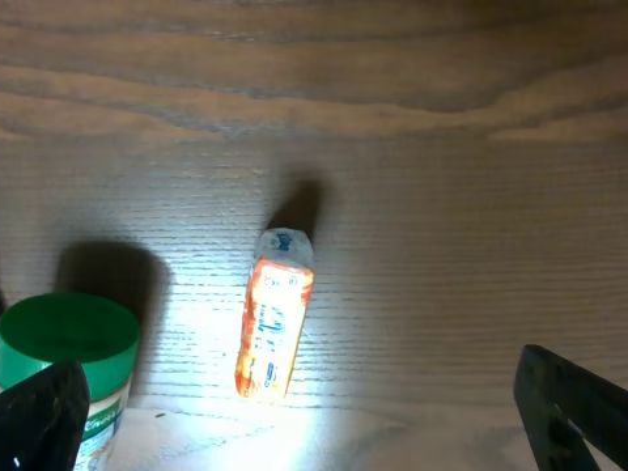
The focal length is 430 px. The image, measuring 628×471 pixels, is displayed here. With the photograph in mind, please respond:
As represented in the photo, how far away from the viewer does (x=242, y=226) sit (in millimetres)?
233

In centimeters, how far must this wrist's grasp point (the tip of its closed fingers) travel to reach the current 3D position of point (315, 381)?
17.8

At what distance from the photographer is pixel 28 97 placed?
0.209 meters

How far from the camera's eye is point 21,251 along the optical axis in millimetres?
232

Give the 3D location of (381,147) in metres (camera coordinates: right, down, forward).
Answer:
(0.035, -0.046, 0.224)

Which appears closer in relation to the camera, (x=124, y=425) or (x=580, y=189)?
(x=580, y=189)

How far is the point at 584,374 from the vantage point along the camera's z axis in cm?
7.9

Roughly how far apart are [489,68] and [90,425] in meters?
0.265

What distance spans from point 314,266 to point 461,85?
121 millimetres

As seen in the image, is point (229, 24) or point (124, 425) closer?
point (229, 24)

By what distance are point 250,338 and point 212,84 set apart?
12.7cm

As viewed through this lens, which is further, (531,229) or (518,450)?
(518,450)

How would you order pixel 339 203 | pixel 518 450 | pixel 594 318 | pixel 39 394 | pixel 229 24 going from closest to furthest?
pixel 39 394 → pixel 229 24 → pixel 339 203 → pixel 594 318 → pixel 518 450

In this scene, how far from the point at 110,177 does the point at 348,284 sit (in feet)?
0.473

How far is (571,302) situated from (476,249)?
68 mm

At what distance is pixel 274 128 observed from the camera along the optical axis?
219 millimetres

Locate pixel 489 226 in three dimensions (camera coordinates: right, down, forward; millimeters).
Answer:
(97, -5, 240)

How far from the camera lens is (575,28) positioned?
0.212 m

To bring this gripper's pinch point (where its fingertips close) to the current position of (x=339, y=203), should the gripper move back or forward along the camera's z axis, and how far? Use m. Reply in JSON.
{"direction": "forward", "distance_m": 0.137}

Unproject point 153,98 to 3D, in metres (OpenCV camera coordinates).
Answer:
(-0.082, -0.070, 0.212)

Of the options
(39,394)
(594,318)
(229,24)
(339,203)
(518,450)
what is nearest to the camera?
(39,394)

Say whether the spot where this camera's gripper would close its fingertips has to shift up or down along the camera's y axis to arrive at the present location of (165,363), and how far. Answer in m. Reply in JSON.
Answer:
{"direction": "down", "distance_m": 0.044}

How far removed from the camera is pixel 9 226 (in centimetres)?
22.7

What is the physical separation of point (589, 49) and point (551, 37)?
0.067 ft

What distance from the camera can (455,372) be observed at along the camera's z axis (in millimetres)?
266

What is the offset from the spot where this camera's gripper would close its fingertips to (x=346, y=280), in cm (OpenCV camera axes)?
(2.3, -0.9, 15.0)

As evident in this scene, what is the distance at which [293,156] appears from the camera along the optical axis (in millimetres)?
224
